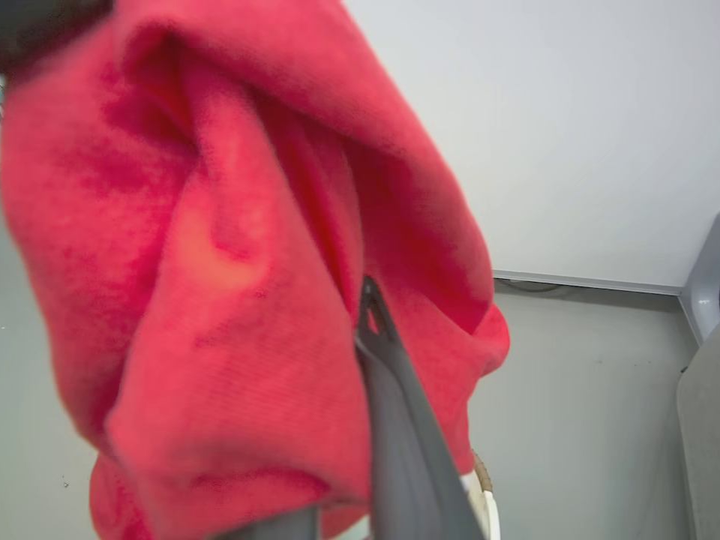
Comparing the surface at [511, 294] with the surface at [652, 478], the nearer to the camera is the surface at [652, 478].
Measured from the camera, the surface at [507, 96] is five hundred eighteen millimetres away.
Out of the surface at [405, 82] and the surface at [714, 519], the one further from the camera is the surface at [405, 82].
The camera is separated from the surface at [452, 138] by five hundred eighty-three millimetres.
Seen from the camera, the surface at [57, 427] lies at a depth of six hundred seventy-five millimetres.
